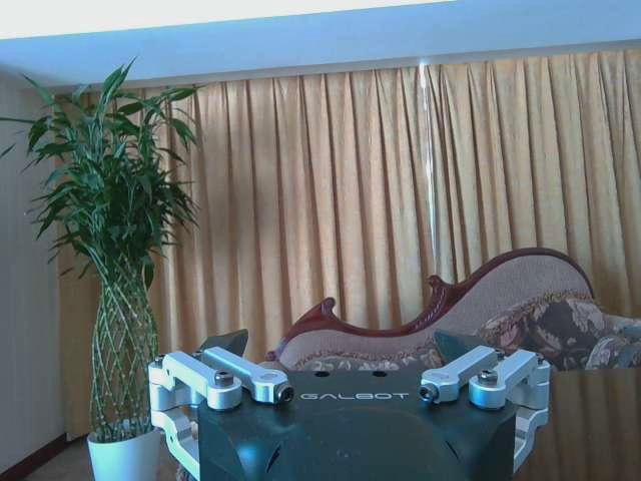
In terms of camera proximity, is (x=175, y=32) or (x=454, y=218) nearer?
(x=175, y=32)

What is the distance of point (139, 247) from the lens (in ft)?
6.37

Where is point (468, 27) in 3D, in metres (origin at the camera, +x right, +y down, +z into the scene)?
(0.787, -1.177, 2.109)

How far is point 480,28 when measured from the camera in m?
2.13

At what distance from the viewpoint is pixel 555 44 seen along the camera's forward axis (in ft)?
7.88

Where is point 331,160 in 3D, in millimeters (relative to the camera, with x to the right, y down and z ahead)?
(58, -567, 2635)

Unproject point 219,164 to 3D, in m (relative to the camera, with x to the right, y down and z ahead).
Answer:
(-0.691, -0.546, 2.656)

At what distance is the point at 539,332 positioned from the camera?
1738 mm

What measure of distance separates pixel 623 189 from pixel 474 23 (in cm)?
154.7

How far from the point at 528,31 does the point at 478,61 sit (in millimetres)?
468

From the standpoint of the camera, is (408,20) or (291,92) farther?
(291,92)

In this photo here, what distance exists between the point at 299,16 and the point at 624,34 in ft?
6.48

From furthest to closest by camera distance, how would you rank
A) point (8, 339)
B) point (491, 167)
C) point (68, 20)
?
point (491, 167) > point (8, 339) > point (68, 20)

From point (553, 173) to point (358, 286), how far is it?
1.50 meters

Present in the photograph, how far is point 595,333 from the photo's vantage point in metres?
1.70

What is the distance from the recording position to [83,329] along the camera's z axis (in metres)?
2.60

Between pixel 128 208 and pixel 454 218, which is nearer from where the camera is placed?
pixel 128 208

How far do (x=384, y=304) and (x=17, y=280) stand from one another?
2.23 metres

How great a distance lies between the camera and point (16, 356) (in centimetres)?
225.2

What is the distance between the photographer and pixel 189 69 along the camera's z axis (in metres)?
2.36

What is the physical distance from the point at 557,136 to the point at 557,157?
147 mm

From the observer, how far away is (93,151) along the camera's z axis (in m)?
1.85

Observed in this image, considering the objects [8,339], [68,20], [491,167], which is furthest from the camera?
[491,167]
